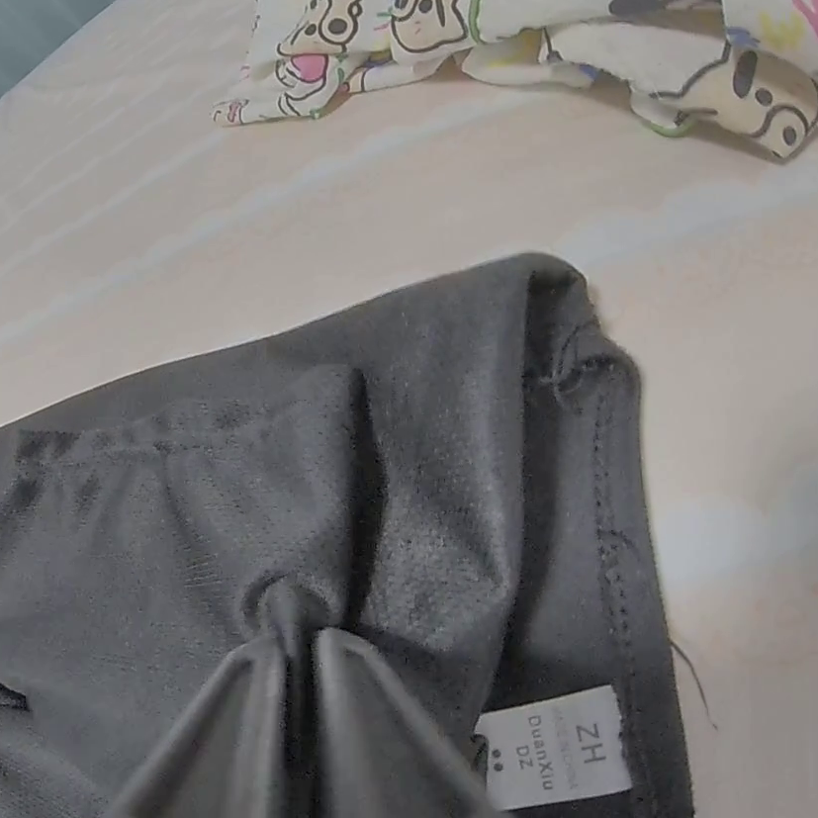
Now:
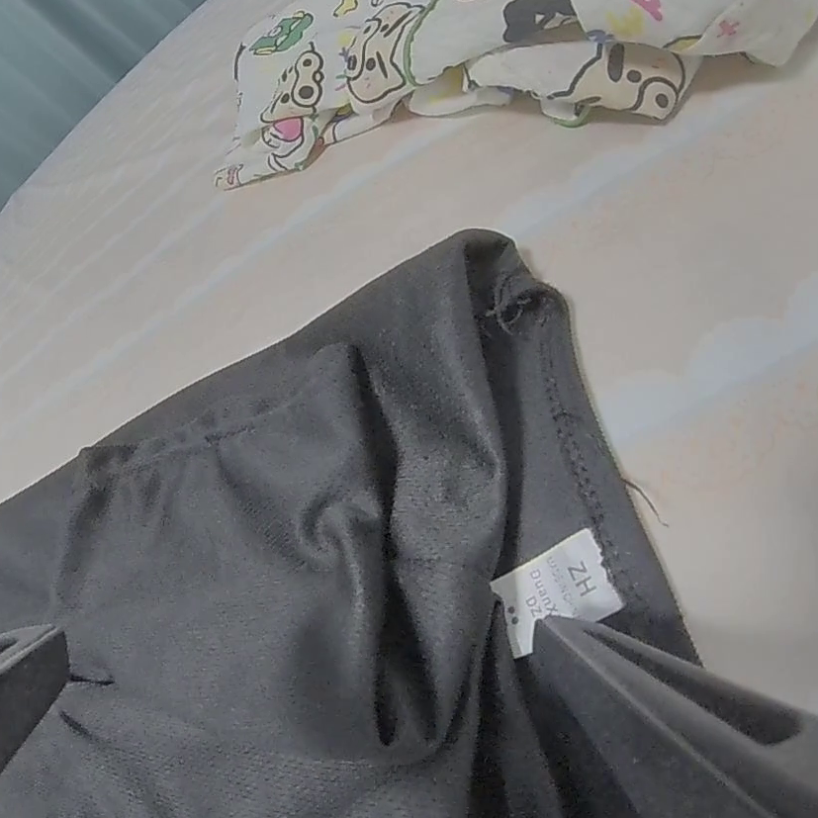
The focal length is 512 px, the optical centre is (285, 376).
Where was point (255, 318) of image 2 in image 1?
[236, 297]
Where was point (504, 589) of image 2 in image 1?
[493, 727]
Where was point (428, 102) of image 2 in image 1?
[488, 65]
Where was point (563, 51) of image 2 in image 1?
[682, 42]
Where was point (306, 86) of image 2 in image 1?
[338, 19]
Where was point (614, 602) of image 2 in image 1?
[623, 781]
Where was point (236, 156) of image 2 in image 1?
[243, 89]
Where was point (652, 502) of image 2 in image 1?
[695, 670]
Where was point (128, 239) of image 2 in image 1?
[108, 165]
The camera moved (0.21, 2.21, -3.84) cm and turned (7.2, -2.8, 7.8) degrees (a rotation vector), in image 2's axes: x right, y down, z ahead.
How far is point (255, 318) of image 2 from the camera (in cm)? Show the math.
Same point in image 1: (236, 297)
Lens distortion: small
With the camera's turn undone = (236, 297) rotated by (-7.2, 2.8, -7.8) degrees = (256, 368)
Disparity in y = 368 - 318 = 50 px
Pixels from centre = 368 - 376 = -8 px
Depth = (focal length * move down - pixels from centre * move ahead) / disparity = (512 * 2.21 - (-8) * (-3.84)) / 50 = (1131.52 - 30.72) / 50 = 1100.8 / 50 = 22.0 cm
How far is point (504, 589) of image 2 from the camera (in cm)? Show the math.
Same point in image 1: (493, 727)
Lens distortion: too large to triangulate
Depth ~ 10.9 cm
